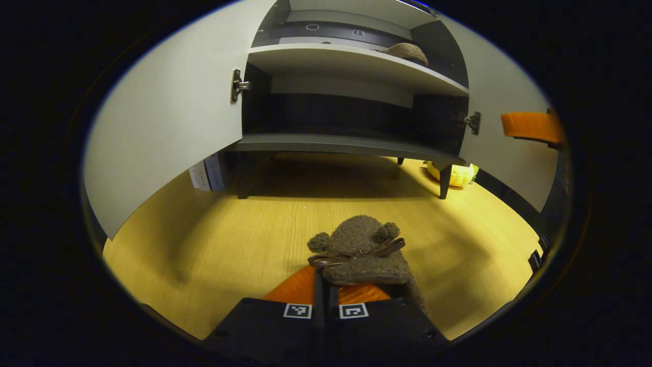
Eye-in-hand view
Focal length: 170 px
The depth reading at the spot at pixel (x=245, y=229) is 8.5 in.
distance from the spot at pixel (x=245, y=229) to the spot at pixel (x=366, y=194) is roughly 9.7 in
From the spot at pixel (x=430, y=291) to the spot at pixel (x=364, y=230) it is 5.7 in.
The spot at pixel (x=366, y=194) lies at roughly 13.3 in from the camera.
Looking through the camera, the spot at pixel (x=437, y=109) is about 13.1 in away.
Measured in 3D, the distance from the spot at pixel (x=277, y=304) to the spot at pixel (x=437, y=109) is 21.3 in.
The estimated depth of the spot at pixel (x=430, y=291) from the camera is 5.2 in.
